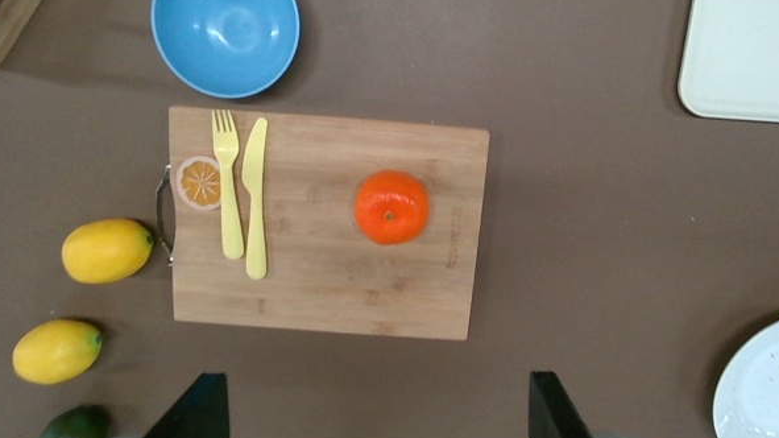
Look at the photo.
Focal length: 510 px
The axial distance from the jaws to the wooden cutting board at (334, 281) is 0.392 metres.
The forward offset of the pale yellow plastic knife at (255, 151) from the gripper's fingertips along the gripper's pointing direction is 0.372 metres.
The in-plane displacement between the gripper axis and the pale yellow plastic knife amounts to 0.154 metres to the left and 0.069 metres up.
The remaining forward travel before the fingers are even with the orange at (392, 202) is 0.325 metres.
